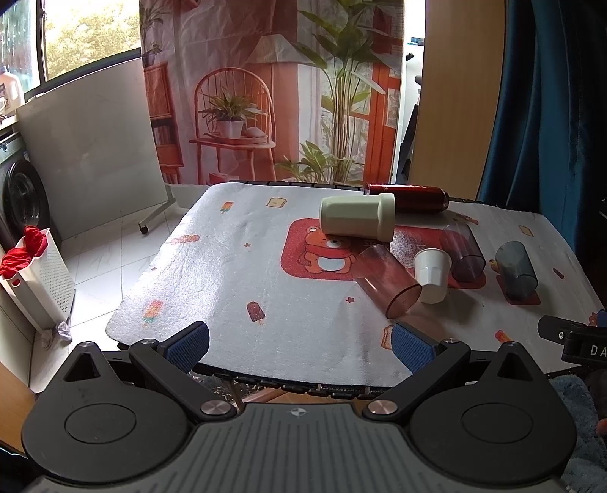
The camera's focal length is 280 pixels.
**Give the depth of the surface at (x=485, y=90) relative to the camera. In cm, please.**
57.8 centimeters

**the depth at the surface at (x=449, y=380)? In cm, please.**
7.6 centimeters

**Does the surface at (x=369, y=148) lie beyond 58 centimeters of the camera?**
Yes

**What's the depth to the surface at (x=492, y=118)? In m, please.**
0.601 meters

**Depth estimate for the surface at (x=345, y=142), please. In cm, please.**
100.1 centimeters

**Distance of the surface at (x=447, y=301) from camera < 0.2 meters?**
No

